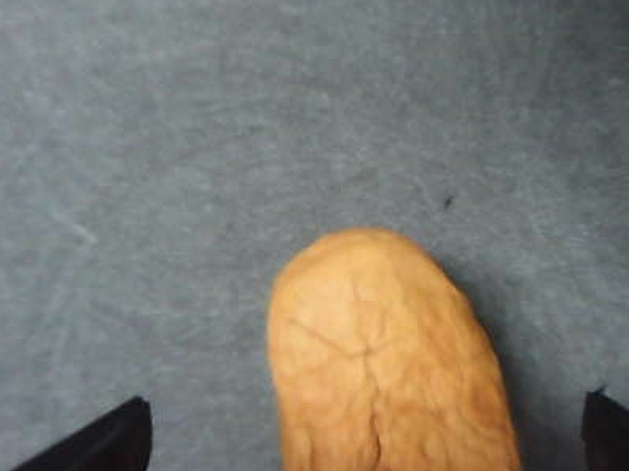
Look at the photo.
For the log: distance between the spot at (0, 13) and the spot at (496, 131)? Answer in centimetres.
14.0 centimetres
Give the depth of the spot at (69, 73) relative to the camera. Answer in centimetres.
20.1 centimetres
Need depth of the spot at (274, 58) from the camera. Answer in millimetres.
200 millimetres
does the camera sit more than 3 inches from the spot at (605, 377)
yes
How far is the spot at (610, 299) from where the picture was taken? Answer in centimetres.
18.4 centimetres
